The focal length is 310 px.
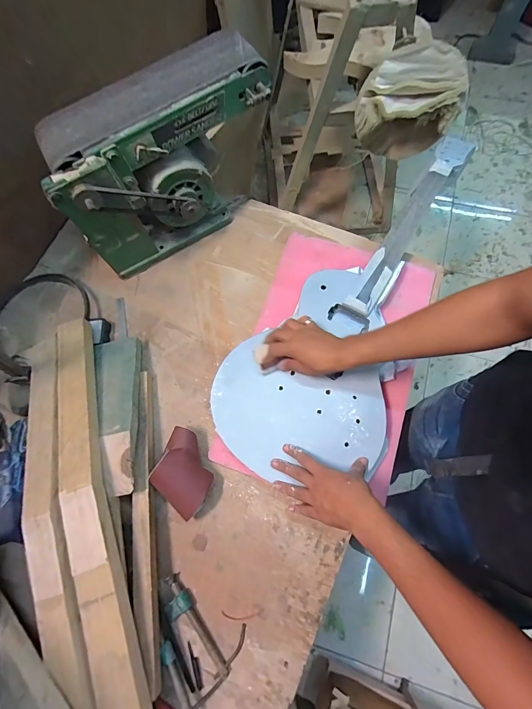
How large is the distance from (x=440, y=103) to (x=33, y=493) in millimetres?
1148

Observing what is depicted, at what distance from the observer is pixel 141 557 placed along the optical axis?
524mm

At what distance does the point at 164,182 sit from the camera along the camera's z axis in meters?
0.601

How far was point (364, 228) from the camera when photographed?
1.542 metres

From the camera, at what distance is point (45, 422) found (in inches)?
21.64

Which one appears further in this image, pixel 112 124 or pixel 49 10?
pixel 49 10

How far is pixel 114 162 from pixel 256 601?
782mm

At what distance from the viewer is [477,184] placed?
1.536 meters

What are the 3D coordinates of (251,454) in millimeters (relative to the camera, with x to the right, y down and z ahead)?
(-26, 178, 558)

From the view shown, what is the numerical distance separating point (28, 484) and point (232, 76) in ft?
2.459

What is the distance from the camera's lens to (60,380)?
57.9 cm

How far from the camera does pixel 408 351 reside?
1.428 ft

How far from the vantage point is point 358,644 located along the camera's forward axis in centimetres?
106.5

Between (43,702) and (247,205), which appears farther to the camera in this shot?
(247,205)

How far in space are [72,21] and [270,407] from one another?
927 millimetres

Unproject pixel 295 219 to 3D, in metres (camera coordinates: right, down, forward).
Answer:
(0.070, -0.324, 0.748)

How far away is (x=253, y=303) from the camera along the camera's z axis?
0.696 m

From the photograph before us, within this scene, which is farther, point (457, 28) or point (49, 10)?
point (457, 28)

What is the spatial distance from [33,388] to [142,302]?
10.61 inches

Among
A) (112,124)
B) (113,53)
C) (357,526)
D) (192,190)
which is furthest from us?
(113,53)

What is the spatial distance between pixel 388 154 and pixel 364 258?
0.452 meters

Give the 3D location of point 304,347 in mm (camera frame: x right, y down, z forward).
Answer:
(64, -11, 524)

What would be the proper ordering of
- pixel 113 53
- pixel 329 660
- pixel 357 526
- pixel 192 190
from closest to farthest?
pixel 357 526 → pixel 192 190 → pixel 113 53 → pixel 329 660
